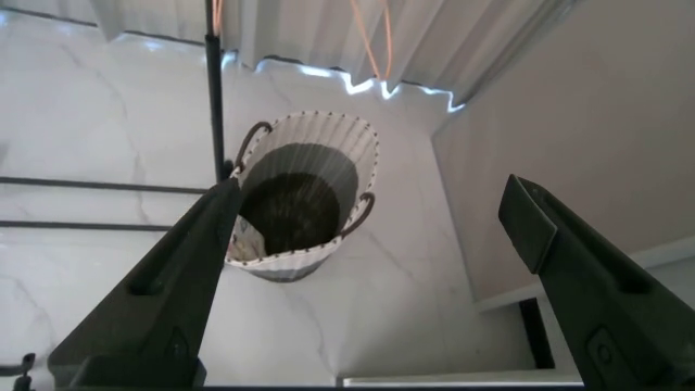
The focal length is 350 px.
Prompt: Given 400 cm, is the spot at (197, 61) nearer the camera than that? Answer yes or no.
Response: Yes.

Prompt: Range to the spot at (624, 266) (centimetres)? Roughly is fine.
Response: 12 cm.

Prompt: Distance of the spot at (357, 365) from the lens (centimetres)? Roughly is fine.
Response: 113 cm.

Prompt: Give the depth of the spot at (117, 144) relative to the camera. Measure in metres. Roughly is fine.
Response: 1.22 m.

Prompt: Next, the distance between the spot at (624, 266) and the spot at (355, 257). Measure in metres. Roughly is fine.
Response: 1.18 m.

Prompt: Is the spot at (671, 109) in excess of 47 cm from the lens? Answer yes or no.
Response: Yes.

